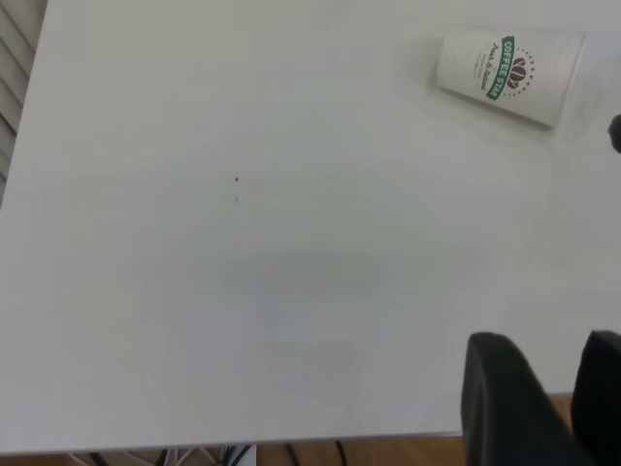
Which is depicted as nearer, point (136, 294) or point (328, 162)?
point (136, 294)

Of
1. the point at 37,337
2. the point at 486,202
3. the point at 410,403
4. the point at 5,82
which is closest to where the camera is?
the point at 410,403

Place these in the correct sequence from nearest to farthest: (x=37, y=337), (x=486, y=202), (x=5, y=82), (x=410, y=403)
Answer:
(x=410, y=403) < (x=37, y=337) < (x=486, y=202) < (x=5, y=82)

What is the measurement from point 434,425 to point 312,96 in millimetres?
331

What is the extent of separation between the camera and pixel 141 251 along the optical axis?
0.52 meters

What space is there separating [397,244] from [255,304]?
5.25 inches

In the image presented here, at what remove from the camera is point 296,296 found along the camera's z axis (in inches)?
19.68

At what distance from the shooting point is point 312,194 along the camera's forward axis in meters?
0.54

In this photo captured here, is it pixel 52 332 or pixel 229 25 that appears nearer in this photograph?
pixel 52 332

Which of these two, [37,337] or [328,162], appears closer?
[37,337]

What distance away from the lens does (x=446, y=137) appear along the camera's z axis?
0.57m

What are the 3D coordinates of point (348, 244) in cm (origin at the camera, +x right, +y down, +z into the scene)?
(2.8, 0.4, 52.0)

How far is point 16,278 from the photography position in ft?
1.69

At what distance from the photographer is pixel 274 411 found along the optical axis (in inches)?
18.07

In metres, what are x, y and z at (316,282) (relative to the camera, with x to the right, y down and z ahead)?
(0.000, 0.036, 0.505)

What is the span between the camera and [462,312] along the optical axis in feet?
1.61

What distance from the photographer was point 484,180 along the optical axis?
21.45 inches

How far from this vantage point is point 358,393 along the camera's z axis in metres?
0.46

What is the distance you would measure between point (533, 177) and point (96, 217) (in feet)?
1.30

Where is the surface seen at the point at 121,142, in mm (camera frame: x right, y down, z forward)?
(-188, -94, 576)

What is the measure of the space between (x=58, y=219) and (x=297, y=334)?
24.2 centimetres

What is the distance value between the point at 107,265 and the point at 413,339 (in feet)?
0.88

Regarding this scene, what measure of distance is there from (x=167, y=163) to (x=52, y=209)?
0.11m
